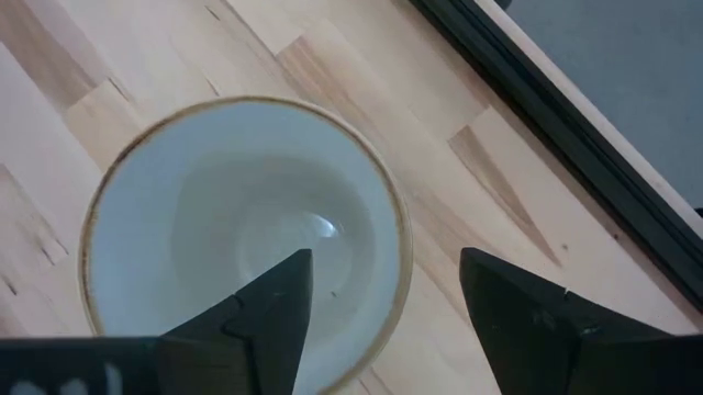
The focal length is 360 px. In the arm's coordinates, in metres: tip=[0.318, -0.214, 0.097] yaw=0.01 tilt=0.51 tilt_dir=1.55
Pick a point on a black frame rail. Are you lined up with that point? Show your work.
Black frame rail: at (626, 195)
Spot straight below the gripper: (387, 259)
Error right in the picture ≈ 0.159 m
Error up in the picture ≈ 0.037 m
Picture right, in the arm's axes = (cos(yaw), sin(yaw)) = (cos(0.01), sin(0.01)) = (1.000, 0.010)
Picture up, in the arm's axes = (-sin(yaw), cos(yaw)) = (-0.010, 1.000)
Move = error right · picture right + error up · picture up = 0.159 · (1.000, 0.010) + 0.037 · (-0.010, 1.000) = (0.159, 0.039) m
Goal = tip + move = (0.318, -0.214) + (0.159, 0.039) = (0.477, -0.175) m
Distance to move = √(0.159² + 0.039²) = 0.164 m
Lined up (within 0.02 m)? 0.164 ≥ 0.02, so no
